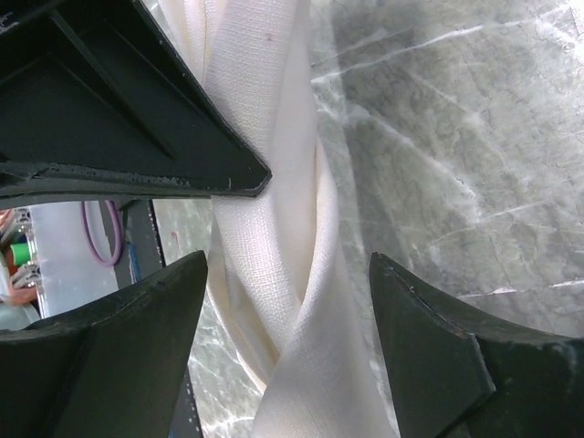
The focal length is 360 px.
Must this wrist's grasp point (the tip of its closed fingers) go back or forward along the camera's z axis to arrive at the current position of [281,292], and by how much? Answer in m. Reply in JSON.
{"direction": "back", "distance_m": 0.024}

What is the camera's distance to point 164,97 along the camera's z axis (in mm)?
119

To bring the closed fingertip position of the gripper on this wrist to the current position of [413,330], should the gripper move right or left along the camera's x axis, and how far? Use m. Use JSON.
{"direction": "right", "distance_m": 0.035}

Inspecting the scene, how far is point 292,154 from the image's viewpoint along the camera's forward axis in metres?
0.15

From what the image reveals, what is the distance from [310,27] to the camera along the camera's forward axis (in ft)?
0.75

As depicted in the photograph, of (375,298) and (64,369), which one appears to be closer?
(64,369)

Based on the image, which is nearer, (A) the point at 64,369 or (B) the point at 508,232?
(A) the point at 64,369

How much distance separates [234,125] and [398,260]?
12.1 centimetres

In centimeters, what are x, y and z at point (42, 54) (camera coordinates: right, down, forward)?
(-7.2, -4.5, 9.9)

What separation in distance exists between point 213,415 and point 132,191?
11.98 inches

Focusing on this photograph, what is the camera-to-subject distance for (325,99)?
22.5 centimetres

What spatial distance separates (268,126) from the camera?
0.441 feet

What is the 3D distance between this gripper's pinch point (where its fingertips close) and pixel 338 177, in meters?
0.09

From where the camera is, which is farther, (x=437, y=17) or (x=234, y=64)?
(x=437, y=17)

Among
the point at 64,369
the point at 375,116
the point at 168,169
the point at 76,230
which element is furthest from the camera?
the point at 76,230

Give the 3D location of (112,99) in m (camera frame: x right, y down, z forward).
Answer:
(-0.056, -0.035, 0.107)

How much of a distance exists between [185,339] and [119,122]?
0.245 feet

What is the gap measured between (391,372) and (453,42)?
153 mm

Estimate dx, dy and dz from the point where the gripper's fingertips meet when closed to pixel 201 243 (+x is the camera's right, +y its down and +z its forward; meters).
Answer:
(-0.085, 0.006, 0.182)

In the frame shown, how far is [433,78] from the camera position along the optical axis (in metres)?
0.18

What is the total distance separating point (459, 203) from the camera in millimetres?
177

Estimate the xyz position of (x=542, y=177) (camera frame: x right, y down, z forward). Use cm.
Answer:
(10.5, -1.7, 15.4)

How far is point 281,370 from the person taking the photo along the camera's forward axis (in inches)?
4.76

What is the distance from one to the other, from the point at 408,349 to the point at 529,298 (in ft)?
0.32

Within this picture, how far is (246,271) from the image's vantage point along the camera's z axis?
129 millimetres

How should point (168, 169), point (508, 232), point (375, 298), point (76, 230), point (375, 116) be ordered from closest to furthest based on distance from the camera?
point (168, 169)
point (375, 298)
point (508, 232)
point (375, 116)
point (76, 230)

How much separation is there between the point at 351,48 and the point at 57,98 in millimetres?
161
